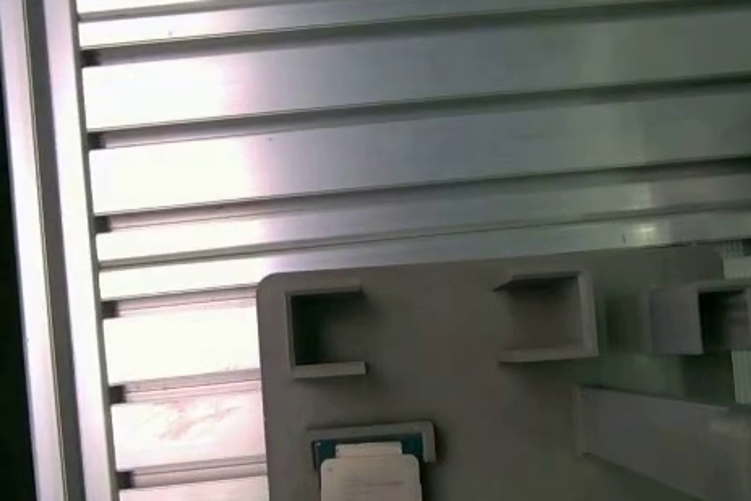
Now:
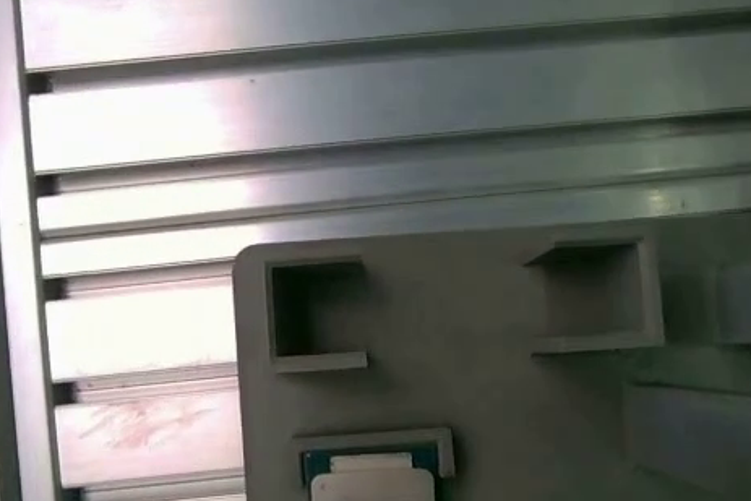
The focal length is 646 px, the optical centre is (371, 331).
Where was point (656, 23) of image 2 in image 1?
[603, 90]
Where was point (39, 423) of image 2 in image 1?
[98, 419]
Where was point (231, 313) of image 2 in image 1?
[255, 329]
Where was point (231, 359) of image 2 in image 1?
[255, 366]
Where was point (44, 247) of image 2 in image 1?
[102, 274]
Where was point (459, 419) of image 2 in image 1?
[440, 414]
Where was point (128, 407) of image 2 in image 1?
[171, 406]
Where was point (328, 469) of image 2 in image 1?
[334, 455]
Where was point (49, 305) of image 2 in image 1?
[106, 322]
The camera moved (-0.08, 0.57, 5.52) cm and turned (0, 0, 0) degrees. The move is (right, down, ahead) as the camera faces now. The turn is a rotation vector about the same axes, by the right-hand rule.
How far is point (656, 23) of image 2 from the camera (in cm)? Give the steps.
In image 1: (603, 90)
Lens distortion: small
Corrected for the turn = (603, 90) rotated by (0, 0, 0) degrees = (603, 90)
Shift in y = 90 - 23 = 67 px
Pixels from centre = 90 - 331 = -241 px
Depth = (focal length * move down - pixels from centre * move ahead) / shift = (646 * 0.57 - (-241) * 5.52) / 67 = (368.22 - (-1330.32)) / 67 = 1698.54 / 67 = 25.4 cm
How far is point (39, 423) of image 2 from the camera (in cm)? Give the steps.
In image 1: (98, 419)
Lens distortion: small
Corrected for the turn = (98, 419) rotated by (0, 0, 0) degrees = (98, 419)
Shift in x = 98 - 39 = 59 px
Pixels from centre = 98 - 371 = -273 px
Depth = (focal length * move right - pixels from centre * move ahead) / shift = (646 * (-0.08) - (-273) * 5.52) / 59 = (-51.68 - (-1506.96)) / 59 = 1455.28 / 59 = 24.7 cm
